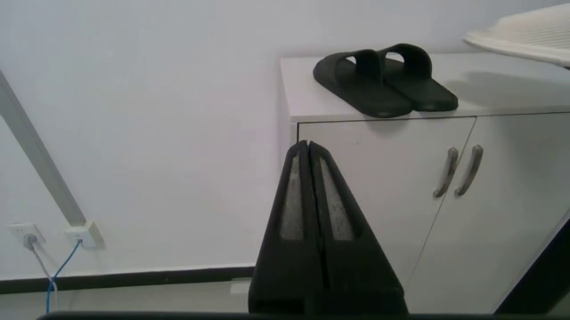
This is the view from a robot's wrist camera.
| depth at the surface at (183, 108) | 64.6 centimetres. |
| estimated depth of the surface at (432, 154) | 41.8 centimetres. |
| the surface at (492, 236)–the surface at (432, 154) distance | 27.2 centimetres. |
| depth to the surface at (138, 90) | 61.5 centimetres. |
